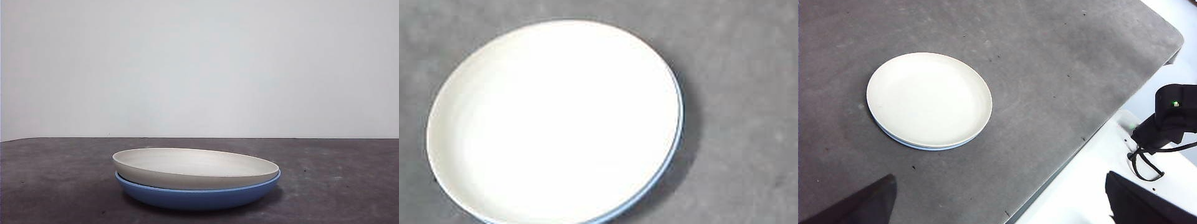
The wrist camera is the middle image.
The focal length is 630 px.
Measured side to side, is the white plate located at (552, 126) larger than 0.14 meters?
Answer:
yep
